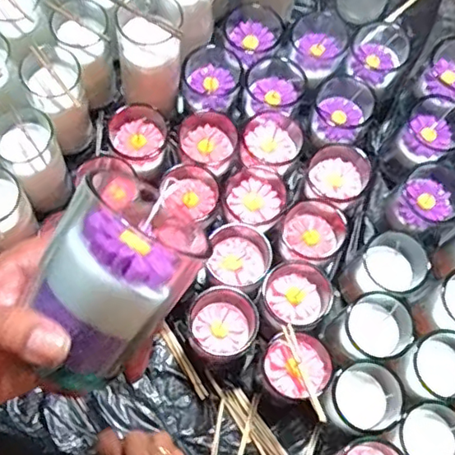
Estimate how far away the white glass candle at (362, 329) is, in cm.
62.4
